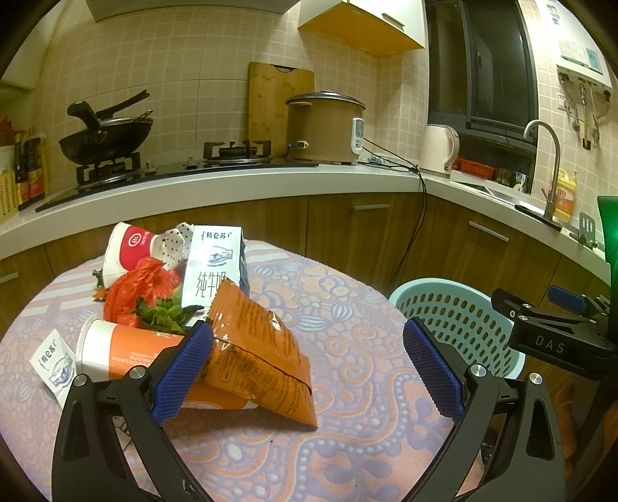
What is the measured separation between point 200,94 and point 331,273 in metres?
0.893

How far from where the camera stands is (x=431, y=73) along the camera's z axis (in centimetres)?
106.2

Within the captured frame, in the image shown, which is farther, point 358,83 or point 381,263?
point 358,83

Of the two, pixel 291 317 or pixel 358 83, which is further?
pixel 358 83

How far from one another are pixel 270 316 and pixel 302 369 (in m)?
0.047

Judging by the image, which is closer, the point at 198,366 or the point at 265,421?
the point at 198,366

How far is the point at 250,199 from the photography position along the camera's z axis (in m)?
0.435

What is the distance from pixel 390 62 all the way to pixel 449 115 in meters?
0.464

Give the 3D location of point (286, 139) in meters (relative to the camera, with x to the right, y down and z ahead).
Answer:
(-0.075, -0.395, 0.736)

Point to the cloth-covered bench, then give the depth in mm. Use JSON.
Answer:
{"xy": [347, 443], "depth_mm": 129}

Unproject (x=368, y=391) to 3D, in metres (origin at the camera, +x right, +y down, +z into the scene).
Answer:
(0.050, 0.114, 0.171)

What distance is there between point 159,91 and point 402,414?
3.625 ft

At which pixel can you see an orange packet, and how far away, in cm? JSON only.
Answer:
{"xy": [262, 360], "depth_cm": 13.4}

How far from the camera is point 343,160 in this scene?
0.713m

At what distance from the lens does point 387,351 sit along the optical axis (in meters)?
0.213

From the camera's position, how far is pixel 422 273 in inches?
31.27

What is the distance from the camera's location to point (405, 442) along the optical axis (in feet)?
0.416

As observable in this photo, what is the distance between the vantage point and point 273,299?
0.880 feet

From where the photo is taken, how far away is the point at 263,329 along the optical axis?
158 mm
